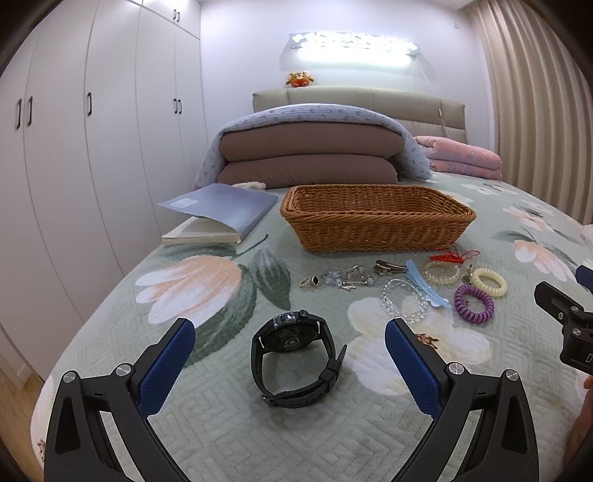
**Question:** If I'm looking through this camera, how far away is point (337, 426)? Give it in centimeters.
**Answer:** 11.4 cm

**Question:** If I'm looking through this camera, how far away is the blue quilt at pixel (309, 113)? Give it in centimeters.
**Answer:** 64.1 cm

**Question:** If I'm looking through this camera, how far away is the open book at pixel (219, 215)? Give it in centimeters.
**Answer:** 38.2 cm

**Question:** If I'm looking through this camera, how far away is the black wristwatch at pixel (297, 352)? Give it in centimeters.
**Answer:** 17.4 cm

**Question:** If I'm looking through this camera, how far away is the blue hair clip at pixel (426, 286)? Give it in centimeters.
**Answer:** 22.0 cm

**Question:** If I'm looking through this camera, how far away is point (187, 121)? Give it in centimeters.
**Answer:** 148.1 cm

